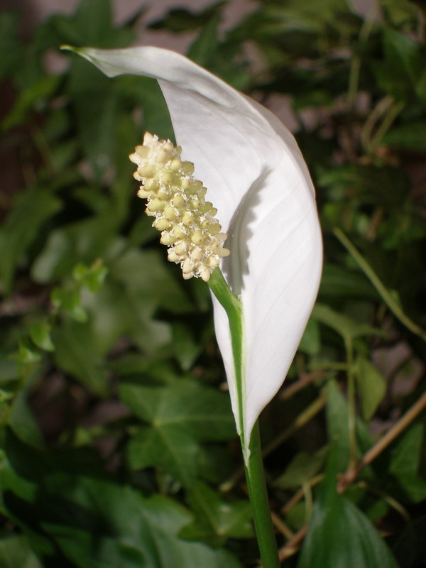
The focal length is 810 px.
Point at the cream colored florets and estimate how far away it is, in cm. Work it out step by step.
Pixel: (179, 207)
Edge pixels: (145, 133), (209, 277)
Apparent size = sqrt((209 - 145)**2 + (277 - 133)**2) = 158 px
Actual size ~ 3.8 cm
Distance from the camera = focal length * actual size / apparent size = 810 * 3.8 / 158 = 19.5 cm
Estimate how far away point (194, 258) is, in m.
0.20
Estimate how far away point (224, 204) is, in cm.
21.1
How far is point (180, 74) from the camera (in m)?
0.17
